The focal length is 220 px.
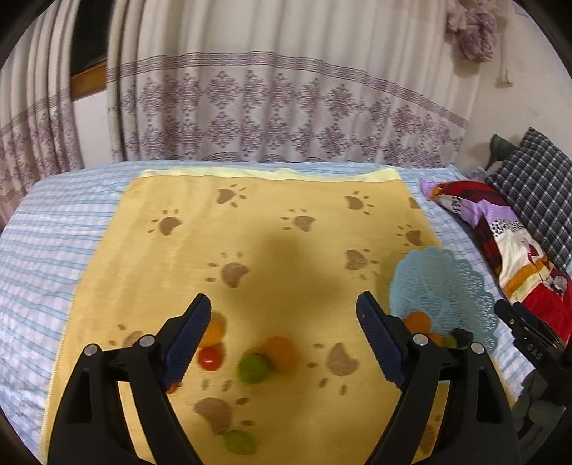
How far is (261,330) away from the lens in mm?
246

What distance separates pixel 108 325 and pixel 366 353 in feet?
1.079

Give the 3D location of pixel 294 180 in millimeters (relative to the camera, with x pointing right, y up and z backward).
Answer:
(24, 122, -472)

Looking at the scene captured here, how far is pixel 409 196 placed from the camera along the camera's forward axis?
0.464m

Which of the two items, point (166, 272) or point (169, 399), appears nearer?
point (169, 399)

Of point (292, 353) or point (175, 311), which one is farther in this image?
point (175, 311)

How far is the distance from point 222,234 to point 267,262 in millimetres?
88

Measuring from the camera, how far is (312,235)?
37.2 cm

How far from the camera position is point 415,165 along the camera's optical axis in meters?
0.924

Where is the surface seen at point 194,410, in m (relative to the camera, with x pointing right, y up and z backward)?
(-0.093, -0.183, -0.162)

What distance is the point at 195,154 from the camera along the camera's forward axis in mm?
691

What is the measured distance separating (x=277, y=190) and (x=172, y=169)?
0.259 meters

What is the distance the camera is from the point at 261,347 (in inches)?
8.99

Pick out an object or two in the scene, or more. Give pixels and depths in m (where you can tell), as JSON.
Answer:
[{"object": "patterned curtain", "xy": [268, 107], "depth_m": 0.644}, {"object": "yellow paw-print towel", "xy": [268, 233], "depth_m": 0.365}, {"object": "red tomato", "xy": [209, 358], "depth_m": 0.194}, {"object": "blue-and-white checked bedsheet", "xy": [54, 250]}]

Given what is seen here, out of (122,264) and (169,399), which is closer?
(169,399)

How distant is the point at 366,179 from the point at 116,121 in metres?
0.801

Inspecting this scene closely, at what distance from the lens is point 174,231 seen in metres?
0.338

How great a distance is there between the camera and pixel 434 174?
59.2 cm
